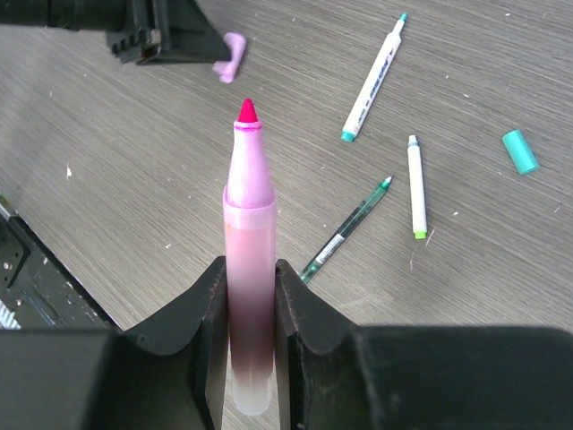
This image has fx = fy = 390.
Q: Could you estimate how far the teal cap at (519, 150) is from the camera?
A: 0.282 metres from the camera.
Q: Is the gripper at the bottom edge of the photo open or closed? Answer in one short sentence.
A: It is closed around something.
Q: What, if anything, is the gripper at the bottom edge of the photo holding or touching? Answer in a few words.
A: A pink marker with no cap
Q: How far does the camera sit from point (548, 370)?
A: 0.033 metres, roughly.
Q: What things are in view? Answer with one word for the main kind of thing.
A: Pens
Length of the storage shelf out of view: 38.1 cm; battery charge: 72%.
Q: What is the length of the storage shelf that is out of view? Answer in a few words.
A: 38.1 cm
